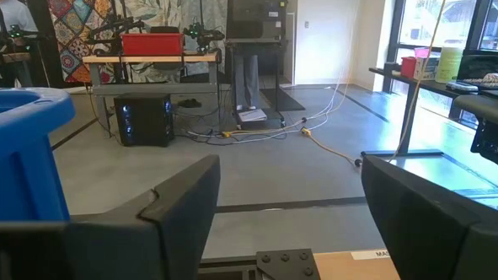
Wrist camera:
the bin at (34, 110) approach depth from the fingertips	60 mm
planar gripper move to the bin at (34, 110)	150 mm left, 8 mm up
